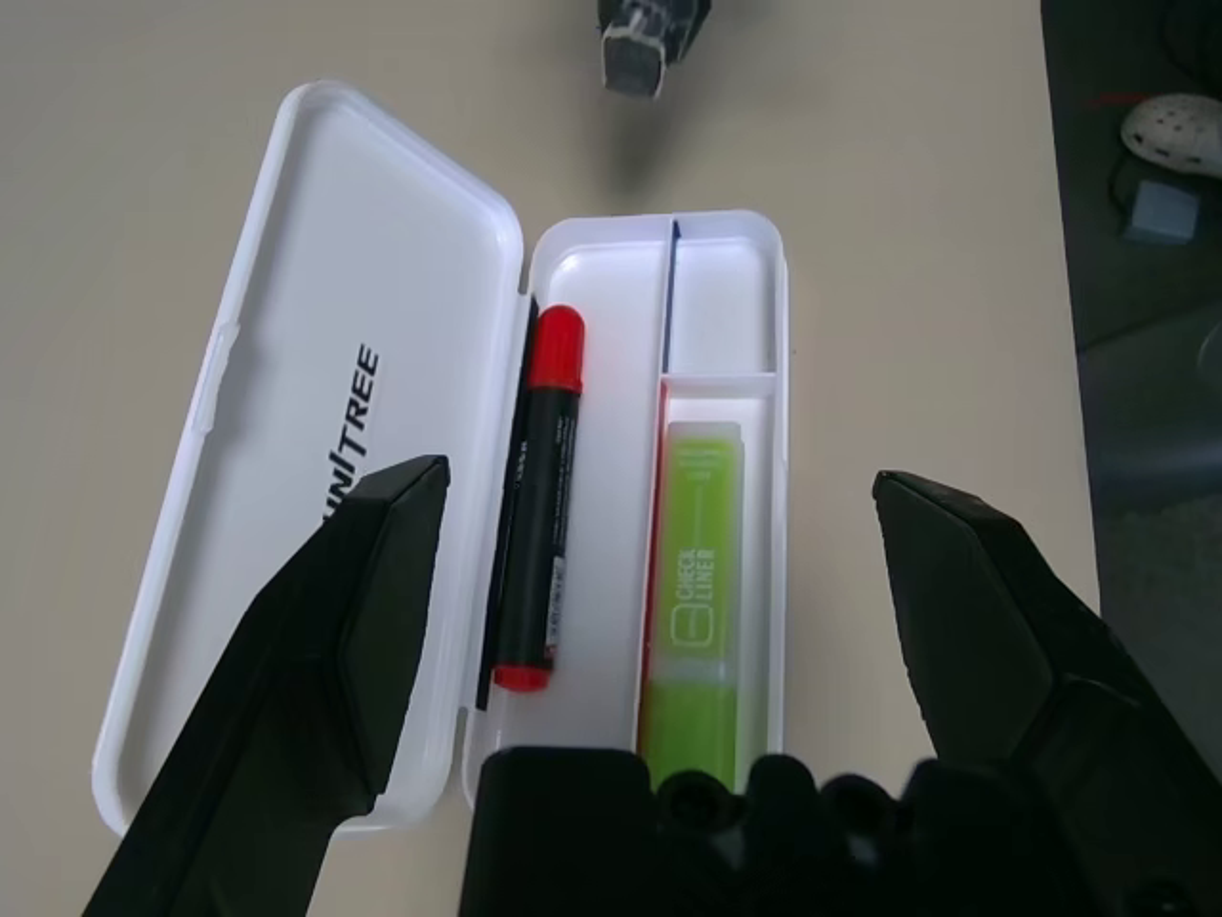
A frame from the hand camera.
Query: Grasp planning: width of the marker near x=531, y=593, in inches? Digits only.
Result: 0.6
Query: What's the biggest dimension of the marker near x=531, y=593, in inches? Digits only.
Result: 4.9
